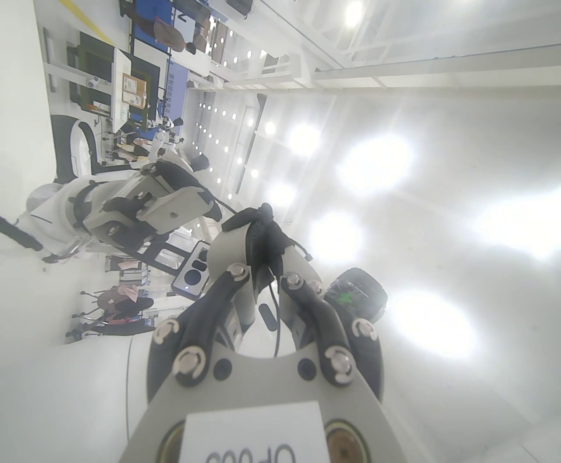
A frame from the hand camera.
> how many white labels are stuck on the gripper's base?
one
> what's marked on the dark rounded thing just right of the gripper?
a green x-like mark
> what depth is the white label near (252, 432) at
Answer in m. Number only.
0.05
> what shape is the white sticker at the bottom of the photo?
it's a rectangle.
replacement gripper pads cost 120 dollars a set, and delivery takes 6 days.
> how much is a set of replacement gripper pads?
a set costs 120 dollars.
